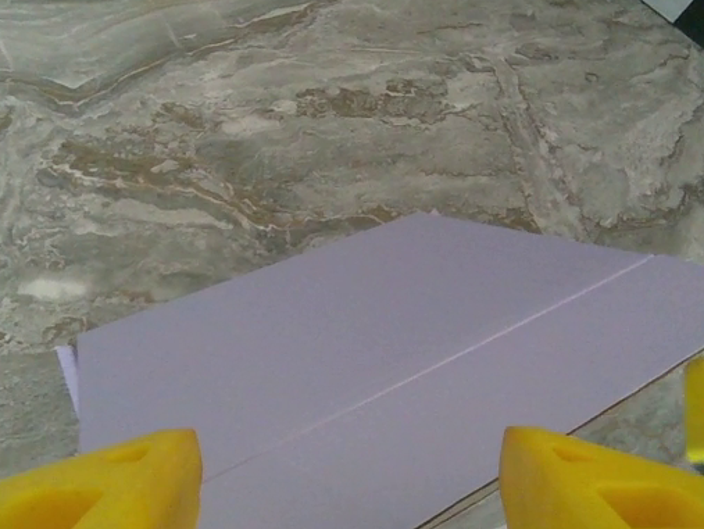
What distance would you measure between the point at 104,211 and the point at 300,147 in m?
0.129

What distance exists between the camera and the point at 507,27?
46.4 centimetres

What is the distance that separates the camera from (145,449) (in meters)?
0.081

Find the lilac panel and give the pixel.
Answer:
[418,365]

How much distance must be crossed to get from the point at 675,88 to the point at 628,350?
17.19 inches

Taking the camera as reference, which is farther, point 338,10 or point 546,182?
point 338,10

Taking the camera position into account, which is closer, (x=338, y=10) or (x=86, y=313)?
(x=86, y=313)

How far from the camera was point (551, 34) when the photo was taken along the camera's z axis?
1.554ft

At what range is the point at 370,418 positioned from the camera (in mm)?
131

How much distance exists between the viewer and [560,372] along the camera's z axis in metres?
0.135

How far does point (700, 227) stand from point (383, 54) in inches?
10.70

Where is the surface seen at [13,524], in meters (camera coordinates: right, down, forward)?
(-0.042, 0.032, 0.066)

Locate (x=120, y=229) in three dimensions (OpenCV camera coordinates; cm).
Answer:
(-13.3, -2.0, 30.8)

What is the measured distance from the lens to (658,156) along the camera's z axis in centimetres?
43.4

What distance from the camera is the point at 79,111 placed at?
337 millimetres

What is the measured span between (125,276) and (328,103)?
18.3 centimetres

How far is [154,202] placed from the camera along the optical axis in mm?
321

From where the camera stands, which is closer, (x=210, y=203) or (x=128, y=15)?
(x=210, y=203)
